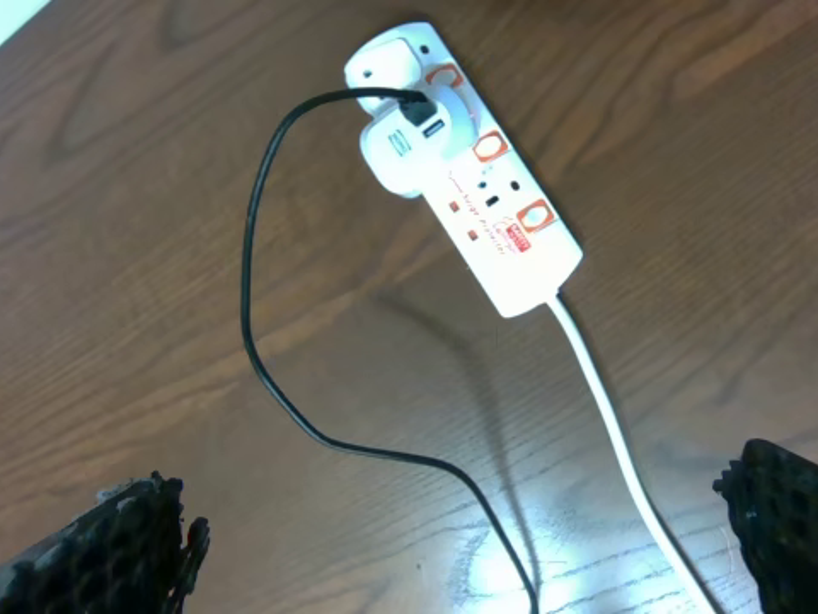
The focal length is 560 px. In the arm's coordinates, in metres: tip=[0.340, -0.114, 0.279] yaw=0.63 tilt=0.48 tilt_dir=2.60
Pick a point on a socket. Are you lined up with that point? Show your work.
Socket: pixel (474, 162)
Spot straight below the gripper: (522, 361)
Gap right in the picture ≈ -0.029 m
Gap up in the picture ≈ 0.130 m
Picture right, in the arm's axes = (cos(yaw), sin(yaw)) = (cos(0.63), sin(0.63)) = (0.808, 0.589)
Picture up, in the arm's axes = (-sin(yaw), cos(yaw)) = (-0.589, 0.808)
Move = gap right × picture right + gap up × picture up = -0.029 × (0.808, 0.589) + 0.130 × (-0.589, 0.808) = (-0.100, 0.088) m
New position = tip + move = (0.340, -0.114) + (-0.100, 0.088) = (0.240, -0.026) m
Distance to move = √((-0.100)² + 0.088²) = 0.133 m
Lined up (within 0.02 m)? 0.133 ≥ 0.02, so no
